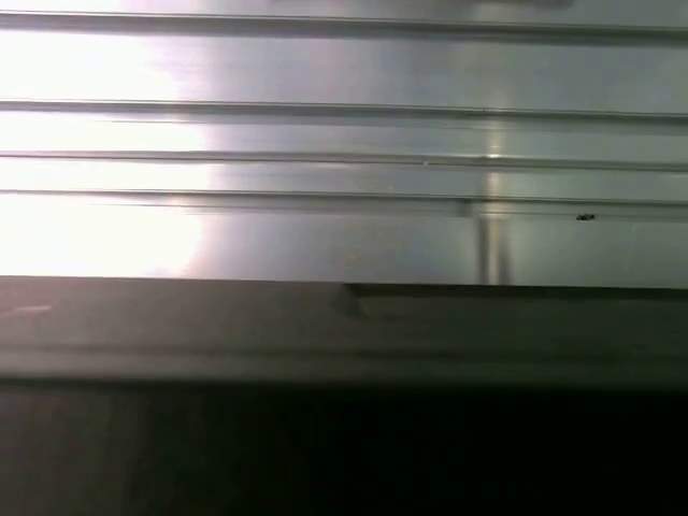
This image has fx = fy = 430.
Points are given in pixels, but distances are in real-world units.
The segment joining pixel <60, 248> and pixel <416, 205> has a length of 17 cm.
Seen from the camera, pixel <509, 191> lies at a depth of 20 cm.
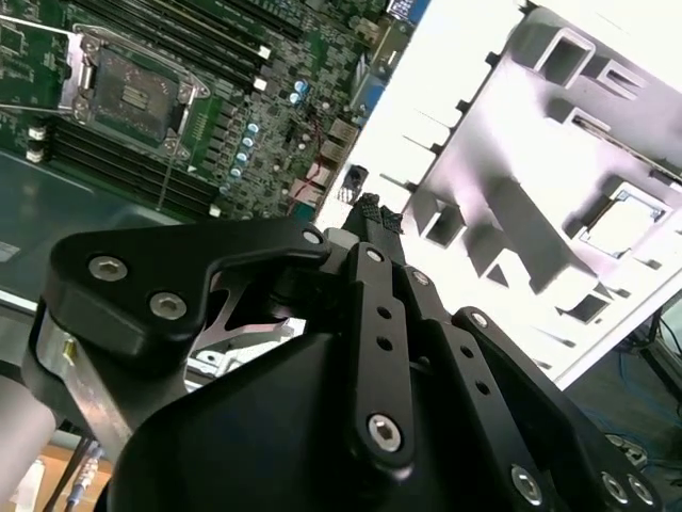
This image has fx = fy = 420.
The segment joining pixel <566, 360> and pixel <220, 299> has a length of 50 cm.
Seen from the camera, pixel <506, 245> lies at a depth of 36 cm.
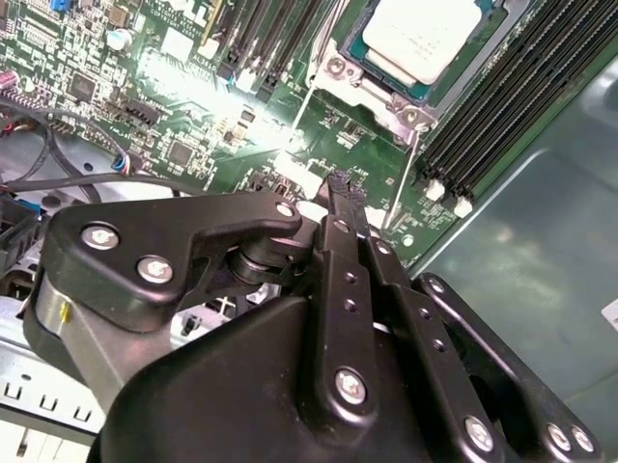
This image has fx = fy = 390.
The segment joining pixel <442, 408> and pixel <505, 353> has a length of 4 cm.
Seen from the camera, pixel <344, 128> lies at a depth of 21 cm.
